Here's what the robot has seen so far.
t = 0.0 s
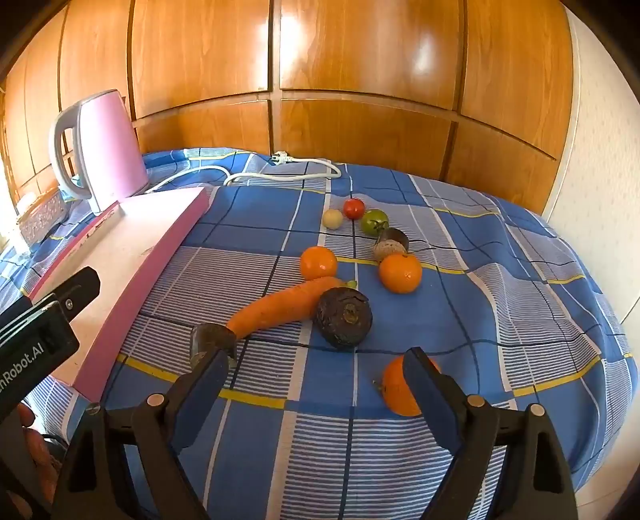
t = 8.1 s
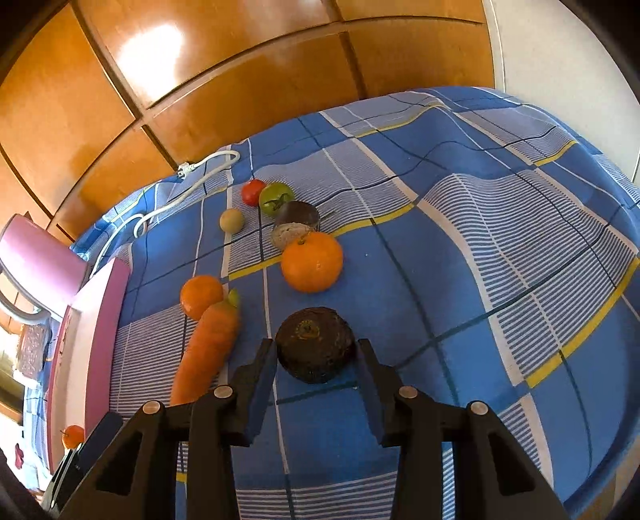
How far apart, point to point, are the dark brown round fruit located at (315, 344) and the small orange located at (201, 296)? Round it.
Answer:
10 cm
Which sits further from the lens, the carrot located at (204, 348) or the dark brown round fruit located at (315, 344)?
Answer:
the carrot
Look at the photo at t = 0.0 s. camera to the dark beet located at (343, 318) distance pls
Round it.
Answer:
16 cm
